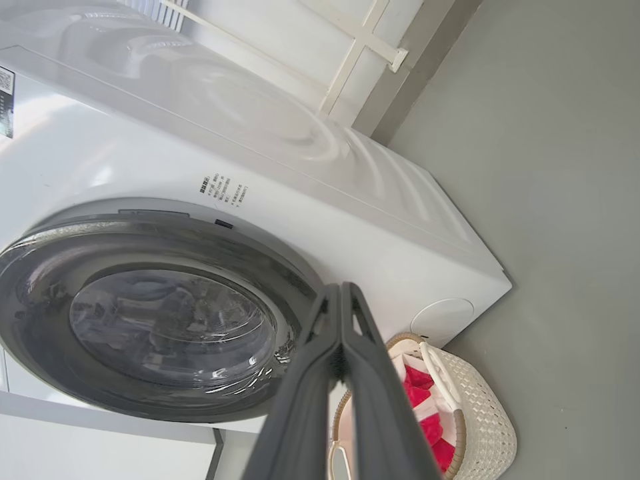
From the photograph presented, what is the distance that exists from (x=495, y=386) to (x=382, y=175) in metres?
0.386

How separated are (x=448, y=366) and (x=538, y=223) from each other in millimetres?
270

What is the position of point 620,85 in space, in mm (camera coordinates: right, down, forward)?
(443, -228, 451)

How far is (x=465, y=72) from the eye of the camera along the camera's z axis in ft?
2.708

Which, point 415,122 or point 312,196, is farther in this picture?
point 415,122

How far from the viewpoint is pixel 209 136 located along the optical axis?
14.57 inches

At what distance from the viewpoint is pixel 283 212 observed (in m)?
0.390

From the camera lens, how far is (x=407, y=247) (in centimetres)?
43.5

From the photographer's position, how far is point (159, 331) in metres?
0.543

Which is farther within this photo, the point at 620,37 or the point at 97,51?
the point at 620,37

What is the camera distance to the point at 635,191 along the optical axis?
15.58 inches

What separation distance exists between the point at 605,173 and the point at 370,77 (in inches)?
33.94

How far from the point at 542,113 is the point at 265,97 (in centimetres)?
49.6

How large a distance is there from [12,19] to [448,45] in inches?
38.25

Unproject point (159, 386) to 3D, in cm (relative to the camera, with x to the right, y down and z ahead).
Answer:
(-29.0, 26.4, 59.4)

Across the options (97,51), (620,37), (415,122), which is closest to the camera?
(97,51)

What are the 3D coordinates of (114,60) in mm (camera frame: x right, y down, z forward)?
(-247, -216, 389)

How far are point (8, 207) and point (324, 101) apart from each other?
94.4 cm

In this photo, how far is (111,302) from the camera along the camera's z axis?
47.7cm

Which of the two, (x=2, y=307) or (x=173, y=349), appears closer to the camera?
(x=2, y=307)

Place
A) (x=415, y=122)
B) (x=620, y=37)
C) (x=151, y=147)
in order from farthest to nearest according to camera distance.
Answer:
(x=415, y=122) > (x=620, y=37) > (x=151, y=147)

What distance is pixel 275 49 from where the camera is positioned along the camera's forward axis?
1.063 m

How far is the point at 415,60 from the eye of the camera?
0.958 m
